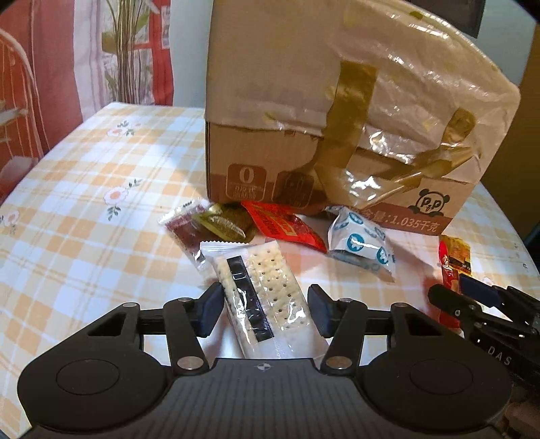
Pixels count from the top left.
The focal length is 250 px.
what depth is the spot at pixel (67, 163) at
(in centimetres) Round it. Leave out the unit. 28
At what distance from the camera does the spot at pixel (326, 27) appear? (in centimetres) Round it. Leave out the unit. 13
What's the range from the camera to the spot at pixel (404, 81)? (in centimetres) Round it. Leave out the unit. 15
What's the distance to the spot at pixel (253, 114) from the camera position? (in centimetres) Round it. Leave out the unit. 18
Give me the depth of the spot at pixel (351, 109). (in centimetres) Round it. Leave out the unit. 17
